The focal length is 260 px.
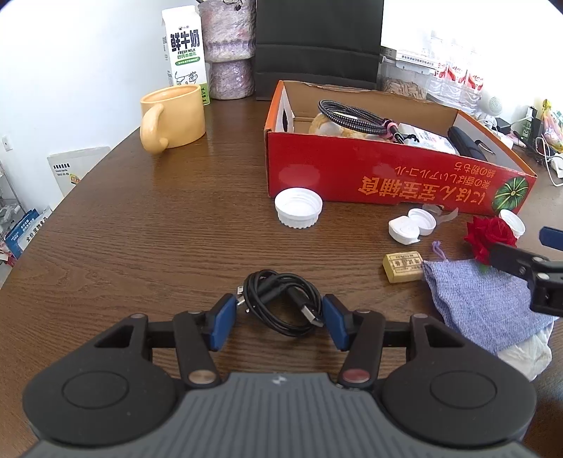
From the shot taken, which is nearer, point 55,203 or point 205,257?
point 205,257

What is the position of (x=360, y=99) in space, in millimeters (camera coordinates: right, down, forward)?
(131, -220, 372)

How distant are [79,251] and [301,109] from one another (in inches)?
14.71

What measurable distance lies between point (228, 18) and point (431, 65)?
409 mm

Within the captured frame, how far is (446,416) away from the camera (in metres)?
0.038

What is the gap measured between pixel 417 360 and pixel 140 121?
2.829 ft

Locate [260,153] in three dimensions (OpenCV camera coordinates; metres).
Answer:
(-0.025, -0.105, 0.325)

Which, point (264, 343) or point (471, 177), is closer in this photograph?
point (264, 343)

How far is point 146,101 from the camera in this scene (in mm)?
321

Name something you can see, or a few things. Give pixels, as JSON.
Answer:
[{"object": "coiled black cable", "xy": [282, 303]}]

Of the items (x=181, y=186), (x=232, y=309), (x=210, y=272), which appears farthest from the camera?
(x=181, y=186)

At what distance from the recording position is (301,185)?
0.240 meters

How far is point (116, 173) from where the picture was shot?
0.995 feet

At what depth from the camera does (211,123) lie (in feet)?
1.355

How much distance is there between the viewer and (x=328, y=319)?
0.129 m

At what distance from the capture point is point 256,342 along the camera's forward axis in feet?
0.503

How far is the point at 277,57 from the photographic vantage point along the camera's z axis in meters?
0.448

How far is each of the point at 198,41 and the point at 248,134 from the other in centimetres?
26.1
